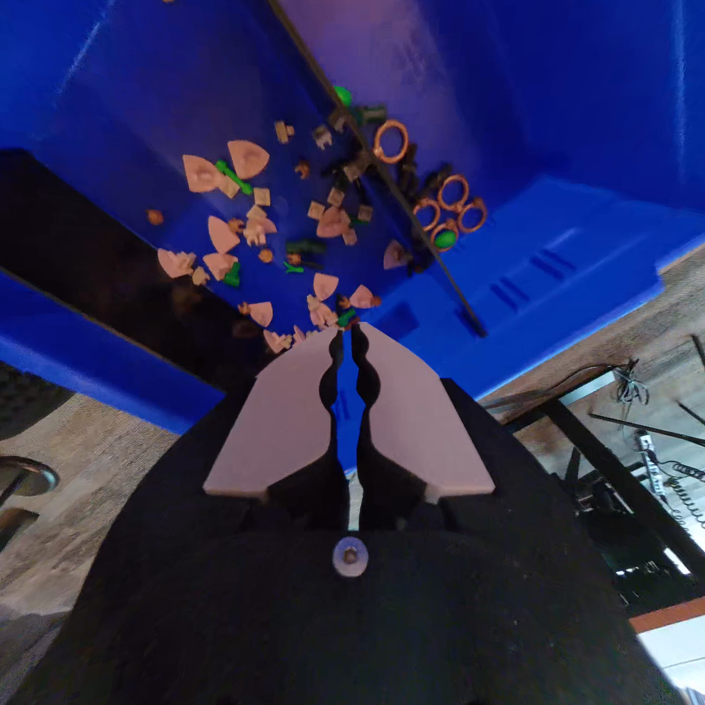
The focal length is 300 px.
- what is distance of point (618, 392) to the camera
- 54.9in
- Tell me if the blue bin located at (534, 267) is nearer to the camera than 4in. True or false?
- False
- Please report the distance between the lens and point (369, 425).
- 3.1in
